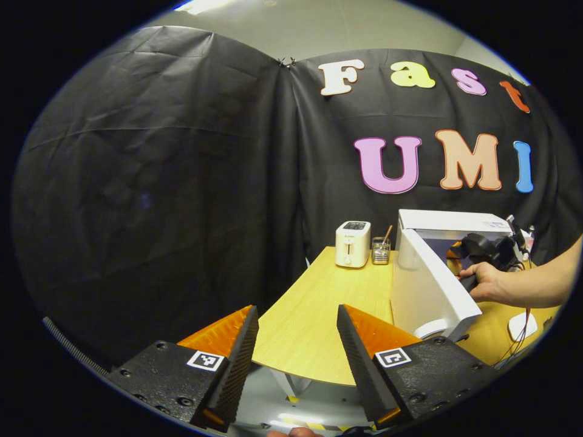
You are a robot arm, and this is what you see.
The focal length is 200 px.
Let me know the depth of the spot at pixel (x=360, y=167). Give it in meters. Tell me briefly.
Answer: About 0.824 metres.
How far from the camera would you say the table at (x=320, y=315) is in meters? Tell me briefly.
Answer: The depth is 0.420 metres.
I need the actual distance from the spot at pixel (x=236, y=232) to the spot at pixel (x=176, y=226), not the on-screen one. Give it in meters. Tell me briefly.
Answer: roughly 0.211 metres
depth of the spot at pixel (x=236, y=232) relative to the spot at pixel (x=143, y=165), how much more
Give it in meters. Tell me briefly.
Answer: By about 0.260 metres.
The spot at pixel (x=160, y=279) vs the spot at pixel (x=375, y=141), which is nearer the lens? Tell me briefly.
Answer: Pretty sure it's the spot at pixel (x=160, y=279).
So which is further, the spot at pixel (x=331, y=117) or the spot at pixel (x=176, y=226)? Tell me briefly.
Answer: Farther: the spot at pixel (x=331, y=117)
